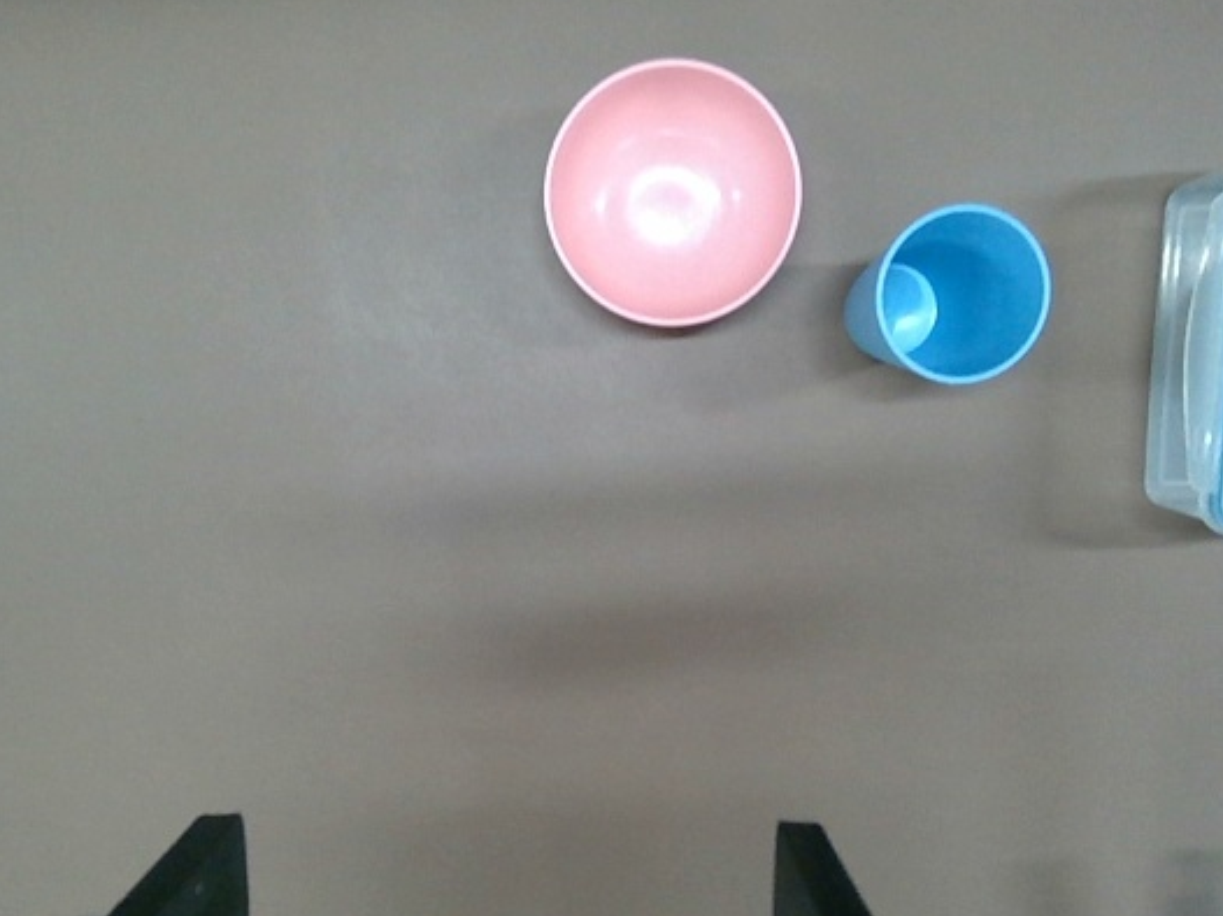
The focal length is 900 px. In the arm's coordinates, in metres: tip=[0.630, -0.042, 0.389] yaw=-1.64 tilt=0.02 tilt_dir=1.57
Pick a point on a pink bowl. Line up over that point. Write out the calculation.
Pink bowl: at (673, 170)
Where the gripper would land: (567, 535)
Gap right in the image ≈ 0.064 m
Gap up in the image ≈ 0.210 m
Image right, in the arm's axes = (cos(yaw), sin(yaw)) = (cos(-1.64), sin(-1.64)) = (-0.069, -0.998)
Image up, in the arm's axes = (-sin(yaw), cos(yaw)) = (0.998, -0.069)
Move = gap right × image right + gap up × image up = 0.064 × (-0.069, -0.998) + 0.210 × (0.998, -0.069) = (0.205, -0.078) m
Goal = tip + move = (0.630, -0.042) + (0.205, -0.078) = (0.835, -0.120) m
Distance to move = √(0.205² + (-0.078)²) = 0.219 m
Lined up before the move (within 0.02 m)? 0.219 ≥ 0.02, so no
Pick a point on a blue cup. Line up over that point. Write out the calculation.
Blue cup: at (952, 305)
Where the gripper would land: (567, 535)
Gap right in the image ≈ 0.220 m
Gap up in the image ≈ 0.133 m
Image right, in the arm's axes = (cos(yaw), sin(yaw)) = (cos(-1.64), sin(-1.64)) = (-0.069, -0.998)
Image up, in the arm's axes = (-sin(yaw), cos(yaw)) = (0.998, -0.069)
Move = gap right × image right + gap up × image up = 0.220 × (-0.069, -0.998) + 0.133 × (0.998, -0.069) = (0.118, -0.229) m
Goal = tip + move = (0.630, -0.042) + (0.118, -0.229) = (0.748, -0.271) m
Distance to move = √(0.118² + (-0.229)²) = 0.258 m
Lined up before the move (within 0.02 m)? 0.258 ≥ 0.02, so no
